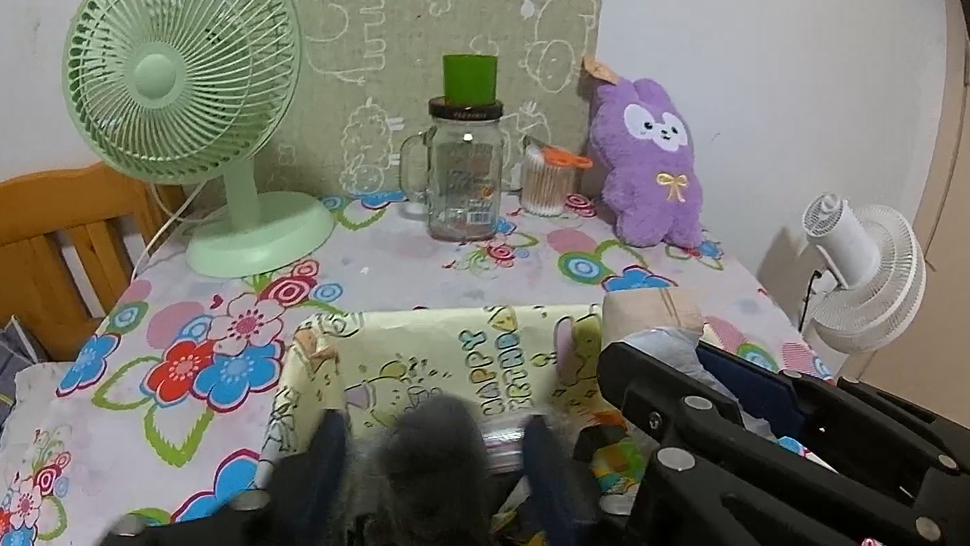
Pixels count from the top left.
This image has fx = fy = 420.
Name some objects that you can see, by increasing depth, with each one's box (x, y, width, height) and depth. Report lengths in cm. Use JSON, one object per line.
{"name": "green plastic cup", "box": [443, 54, 55, 53], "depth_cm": 33.8}
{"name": "glass mason jar", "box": [400, 98, 105, 144], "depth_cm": 39.1}
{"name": "purple plush toy", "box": [590, 78, 113, 171], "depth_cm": 39.9}
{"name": "cotton swab container", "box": [520, 140, 73, 76], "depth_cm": 44.1}

